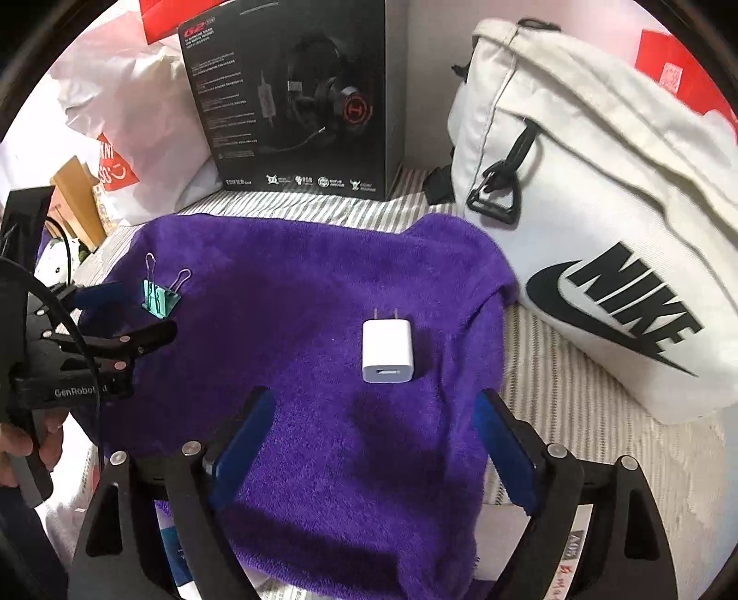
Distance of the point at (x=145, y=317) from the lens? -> The camera is 19.6 centimeters from the point at (x=145, y=317).
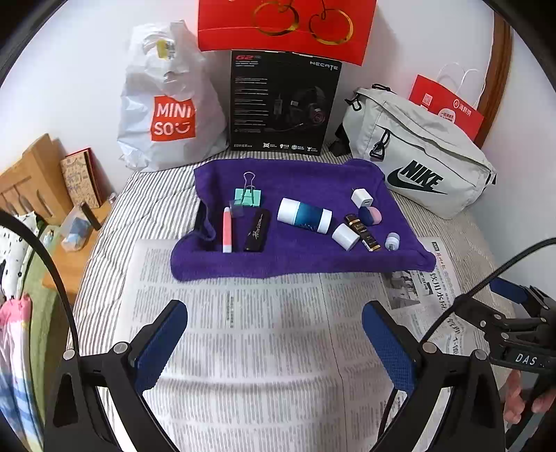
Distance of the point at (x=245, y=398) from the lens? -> The camera is 17.6 centimeters from the point at (x=245, y=398).
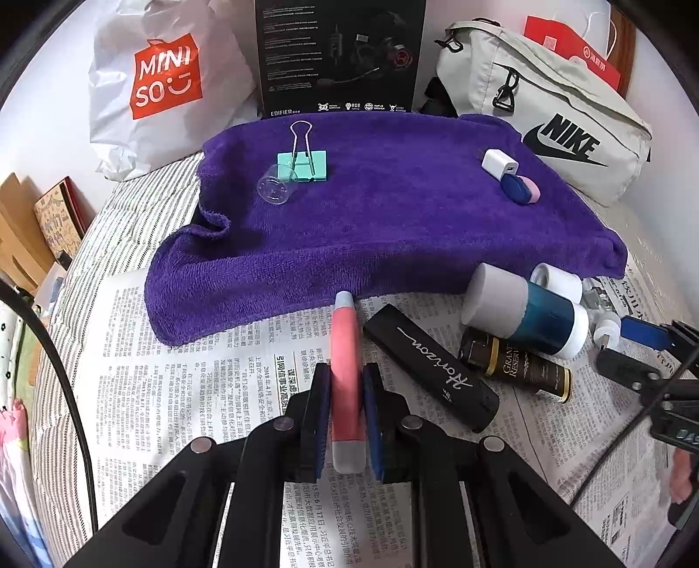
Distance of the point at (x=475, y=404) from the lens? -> The camera is 10.8 centimeters from the point at (x=475, y=404).
